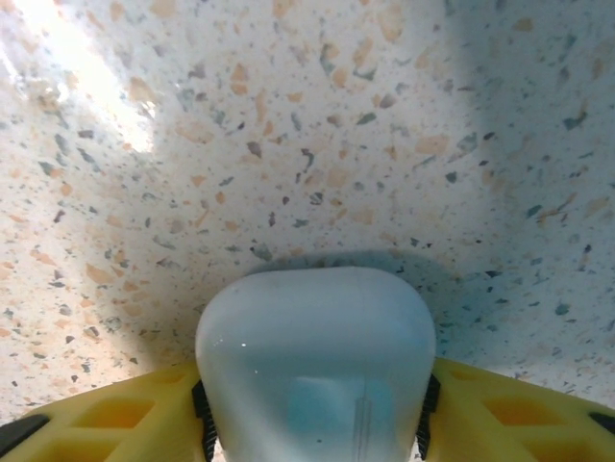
### For this image, determine the depth of the surface at (x=264, y=309). Use cm. Return JSON.
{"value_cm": 6.5}

### the surface at (x=248, y=262) further from lens than the surface at (x=63, y=65)
Return JSON.
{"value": true}

### Find out if the surface at (x=400, y=121) is farther than 2.7 centimeters from the camera
Return JSON.
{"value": true}

### How much distance lies between the surface at (x=63, y=65) and the surface at (x=400, y=121), point to point? Use cm. Return JSON.
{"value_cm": 5.1}

### Report the depth value at the surface at (x=239, y=196). Use cm. Return JSON.
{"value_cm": 6.6}

### Estimate how far from the lens the surface at (x=245, y=219) is. Use cm. Return JSON.
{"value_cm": 6.9}

